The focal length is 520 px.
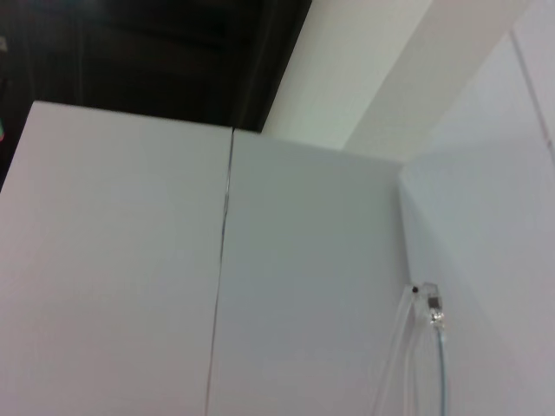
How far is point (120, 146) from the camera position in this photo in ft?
3.276

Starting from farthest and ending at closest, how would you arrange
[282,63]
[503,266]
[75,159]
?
1. [282,63]
2. [75,159]
3. [503,266]

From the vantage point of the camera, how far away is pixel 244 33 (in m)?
3.450

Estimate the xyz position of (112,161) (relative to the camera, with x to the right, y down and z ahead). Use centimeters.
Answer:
(-31.7, -8.9, 97.7)

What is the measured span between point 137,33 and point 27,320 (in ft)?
9.752

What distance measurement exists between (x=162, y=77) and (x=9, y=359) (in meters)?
3.206

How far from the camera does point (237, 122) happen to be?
11.907 feet

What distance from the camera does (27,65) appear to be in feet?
11.699

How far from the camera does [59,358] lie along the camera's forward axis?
2.595 feet

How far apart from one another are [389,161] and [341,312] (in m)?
0.393

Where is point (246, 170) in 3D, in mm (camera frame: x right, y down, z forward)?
(-74, -79, 1056)

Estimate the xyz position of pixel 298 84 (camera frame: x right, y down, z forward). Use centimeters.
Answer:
(8.0, -65.2, 273.7)

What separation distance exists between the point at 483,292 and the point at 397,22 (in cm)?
105.2

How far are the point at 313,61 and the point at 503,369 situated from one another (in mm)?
2030

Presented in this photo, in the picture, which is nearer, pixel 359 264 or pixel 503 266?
pixel 503 266

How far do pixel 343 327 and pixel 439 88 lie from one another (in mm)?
699

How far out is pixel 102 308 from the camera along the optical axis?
0.844 m

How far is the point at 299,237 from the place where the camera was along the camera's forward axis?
1.014 m

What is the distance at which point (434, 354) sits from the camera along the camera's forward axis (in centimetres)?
88.9

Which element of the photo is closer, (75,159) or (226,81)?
(75,159)

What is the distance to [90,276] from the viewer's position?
0.865 m

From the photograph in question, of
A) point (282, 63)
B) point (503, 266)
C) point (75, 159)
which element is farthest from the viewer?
point (282, 63)

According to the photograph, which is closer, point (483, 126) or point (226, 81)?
point (483, 126)
